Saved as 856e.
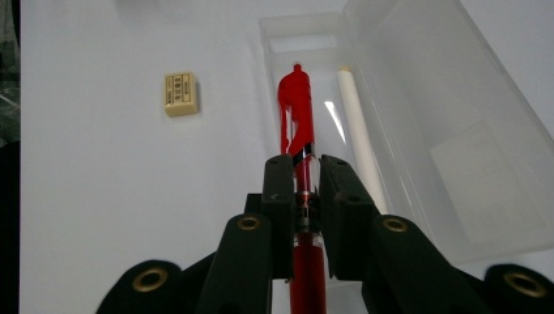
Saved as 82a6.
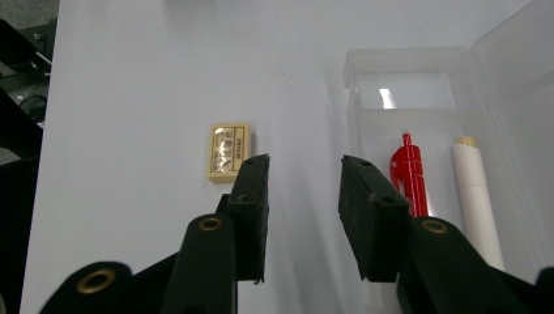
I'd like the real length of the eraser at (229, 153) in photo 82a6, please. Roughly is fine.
About 3 centimetres, I think.
